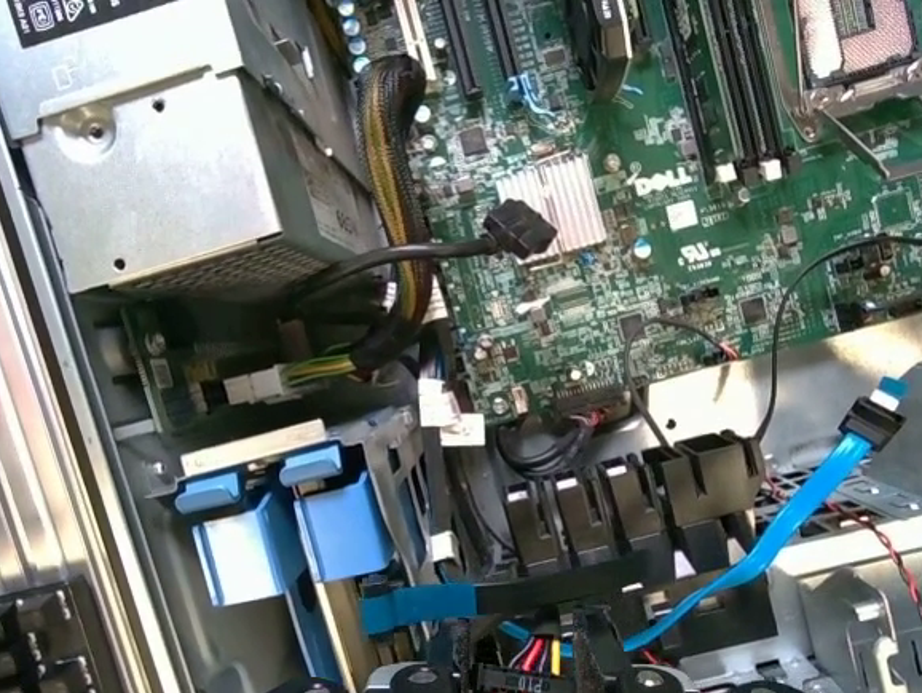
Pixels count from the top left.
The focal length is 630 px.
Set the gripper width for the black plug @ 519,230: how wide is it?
In reality, the black plug @ 519,230 is 0.024m wide.
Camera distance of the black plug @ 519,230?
Measured from the camera, the black plug @ 519,230 is 0.238m away.
